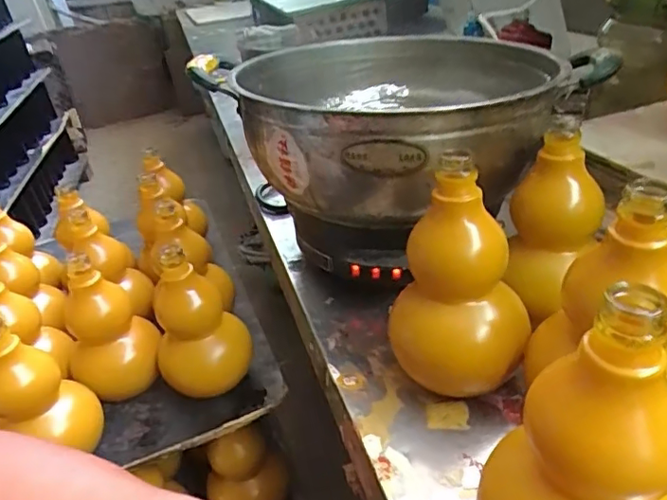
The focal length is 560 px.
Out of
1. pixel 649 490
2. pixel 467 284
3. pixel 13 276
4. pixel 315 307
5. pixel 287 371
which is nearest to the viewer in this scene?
pixel 649 490

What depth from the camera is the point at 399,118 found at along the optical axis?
0.412 m

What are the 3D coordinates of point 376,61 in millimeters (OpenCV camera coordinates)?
(49, -216, 638)

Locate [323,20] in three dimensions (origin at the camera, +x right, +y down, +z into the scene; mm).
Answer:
(-23, -522, 1268)

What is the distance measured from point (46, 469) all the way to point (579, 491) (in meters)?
0.244

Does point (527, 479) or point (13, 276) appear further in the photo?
point (13, 276)

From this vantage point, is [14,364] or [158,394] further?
[158,394]

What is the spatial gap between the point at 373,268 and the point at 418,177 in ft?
0.351

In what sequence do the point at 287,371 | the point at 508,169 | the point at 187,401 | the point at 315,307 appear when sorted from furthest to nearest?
1. the point at 287,371
2. the point at 187,401
3. the point at 315,307
4. the point at 508,169

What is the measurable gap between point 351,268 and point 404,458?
19.1cm

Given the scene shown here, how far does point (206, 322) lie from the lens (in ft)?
1.922

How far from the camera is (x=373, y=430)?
40.4 centimetres

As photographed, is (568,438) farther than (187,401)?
No

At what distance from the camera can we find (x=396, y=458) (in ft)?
1.248

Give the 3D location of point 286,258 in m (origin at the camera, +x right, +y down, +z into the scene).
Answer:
(-0.052, 0.009, 0.623)

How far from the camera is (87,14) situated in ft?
6.939

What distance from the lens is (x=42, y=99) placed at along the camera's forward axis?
1.886 metres

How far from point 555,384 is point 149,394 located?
1.624 feet

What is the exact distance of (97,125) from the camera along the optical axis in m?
2.395

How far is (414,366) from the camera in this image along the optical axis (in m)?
0.418

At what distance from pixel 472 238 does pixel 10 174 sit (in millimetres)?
1741

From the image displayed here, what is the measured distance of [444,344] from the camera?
39.9 centimetres

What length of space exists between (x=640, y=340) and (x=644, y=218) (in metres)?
0.098
